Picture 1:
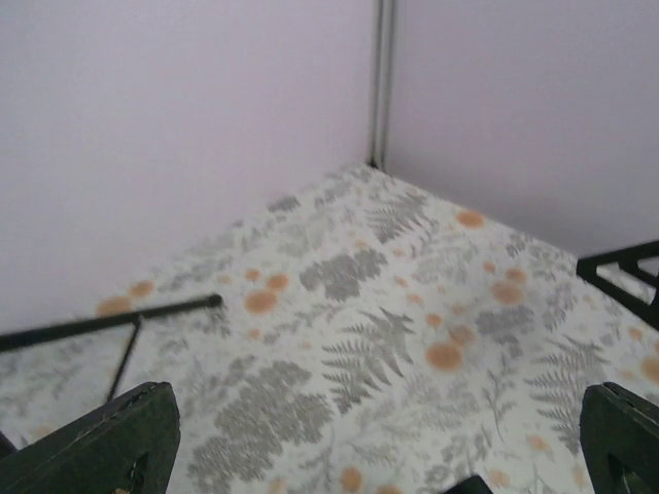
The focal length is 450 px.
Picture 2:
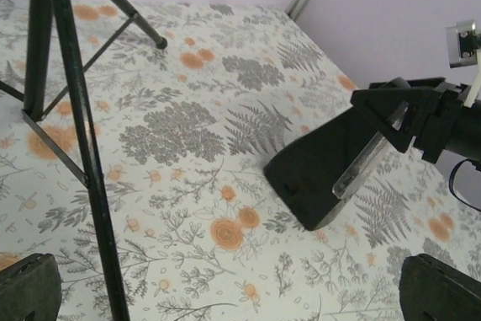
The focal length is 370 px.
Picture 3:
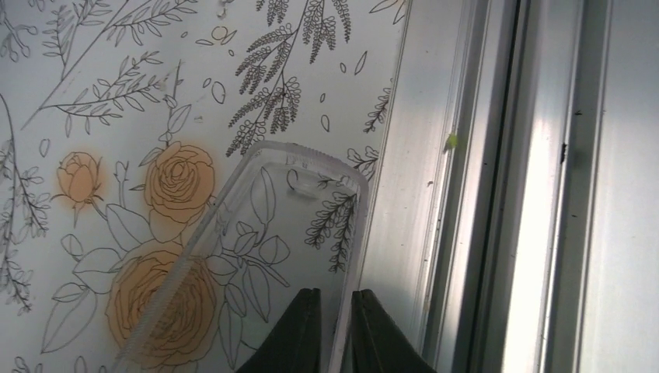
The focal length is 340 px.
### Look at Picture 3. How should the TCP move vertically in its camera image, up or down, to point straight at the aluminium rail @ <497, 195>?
Up

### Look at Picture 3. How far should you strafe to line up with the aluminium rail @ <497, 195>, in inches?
1.9 in right

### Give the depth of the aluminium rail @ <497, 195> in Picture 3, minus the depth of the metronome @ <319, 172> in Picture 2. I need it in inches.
-13.7 in

